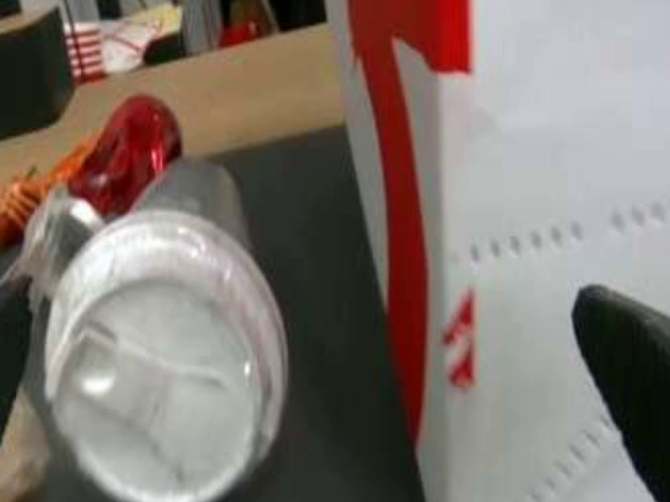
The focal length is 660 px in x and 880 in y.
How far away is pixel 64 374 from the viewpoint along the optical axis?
0.217 meters

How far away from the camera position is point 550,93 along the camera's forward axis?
14.6 centimetres

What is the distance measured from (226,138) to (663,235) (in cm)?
40.6

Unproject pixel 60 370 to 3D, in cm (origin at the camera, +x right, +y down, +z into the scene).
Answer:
(-9.0, 2.9, 20.5)

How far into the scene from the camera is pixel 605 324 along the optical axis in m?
0.121

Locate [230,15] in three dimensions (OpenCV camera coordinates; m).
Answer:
(-0.436, -0.729, 2.703)

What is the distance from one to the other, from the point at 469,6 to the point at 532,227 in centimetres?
4.2

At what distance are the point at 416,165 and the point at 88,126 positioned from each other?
1.730 ft

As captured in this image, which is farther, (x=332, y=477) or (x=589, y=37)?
(x=332, y=477)

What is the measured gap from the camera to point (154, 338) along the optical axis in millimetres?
217

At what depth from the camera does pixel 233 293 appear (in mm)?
217

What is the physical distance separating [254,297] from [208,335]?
0.018 metres

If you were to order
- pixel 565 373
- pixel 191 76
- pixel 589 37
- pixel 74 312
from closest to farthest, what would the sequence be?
pixel 589 37 → pixel 565 373 → pixel 74 312 → pixel 191 76

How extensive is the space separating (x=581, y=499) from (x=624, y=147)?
76 millimetres

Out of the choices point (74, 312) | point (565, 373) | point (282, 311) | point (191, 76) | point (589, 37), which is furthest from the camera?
point (191, 76)

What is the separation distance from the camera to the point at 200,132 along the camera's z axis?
0.542 m

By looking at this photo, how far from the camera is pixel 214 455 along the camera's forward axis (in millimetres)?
229

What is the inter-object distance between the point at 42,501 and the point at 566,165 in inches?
9.11

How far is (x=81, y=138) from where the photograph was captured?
60.1 cm

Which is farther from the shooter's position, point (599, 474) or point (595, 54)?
point (599, 474)

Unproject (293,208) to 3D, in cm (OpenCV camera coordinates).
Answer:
(-2.7, -2.0, 41.7)

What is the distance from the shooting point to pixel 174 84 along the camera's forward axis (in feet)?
2.151

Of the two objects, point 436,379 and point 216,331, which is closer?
point 436,379
